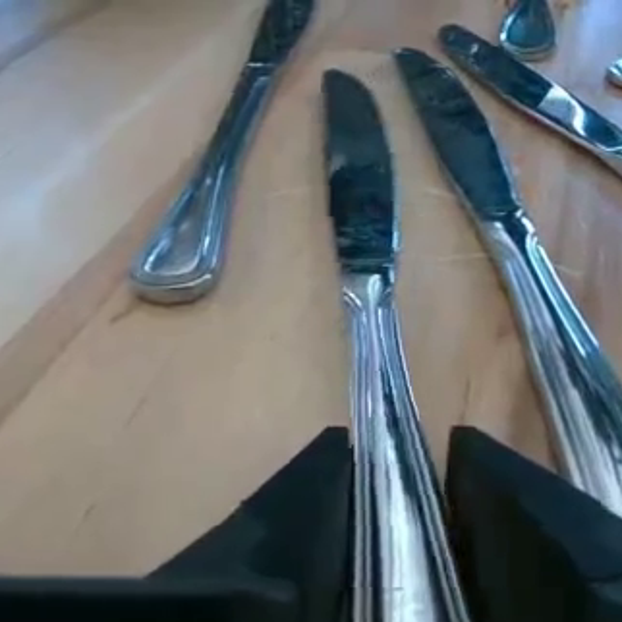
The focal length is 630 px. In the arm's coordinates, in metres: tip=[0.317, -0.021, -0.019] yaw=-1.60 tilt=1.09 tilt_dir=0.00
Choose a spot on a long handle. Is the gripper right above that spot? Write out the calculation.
Long handle: at (615, 462)
Spot straight below the gripper: (384, 462)
Error right in the picture ≈ 0.036 m
Error up in the picture ≈ -0.006 m
Picture right, in the arm's axes = (cos(yaw), sin(yaw)) = (cos(-1.60), sin(-1.60)) = (-0.029, -1.000)
Picture up, in the arm's axes = (-sin(yaw), cos(yaw)) = (1.000, -0.029)
Move = error right · picture right + error up · picture up = 0.036 · (-0.029, -1.000) + (-0.006) · (1.000, -0.029) = (-0.007, -0.036) m
New position = tip + move = (0.317, -0.021) + (-0.007, -0.036) = (0.310, -0.057) m
Length of the move = √((-0.007)² + (-0.036)²) = 0.037 m
Lined up (within 0.02 m)? 0.037 ≥ 0.02, so no
